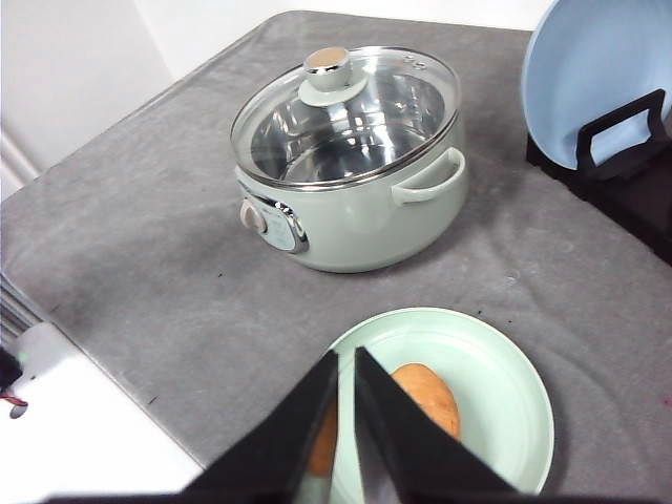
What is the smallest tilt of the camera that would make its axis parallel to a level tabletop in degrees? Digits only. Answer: 46
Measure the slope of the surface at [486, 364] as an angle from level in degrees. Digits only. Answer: 16
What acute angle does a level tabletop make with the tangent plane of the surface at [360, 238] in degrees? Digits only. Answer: 87
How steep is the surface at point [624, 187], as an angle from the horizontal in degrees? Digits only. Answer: 11
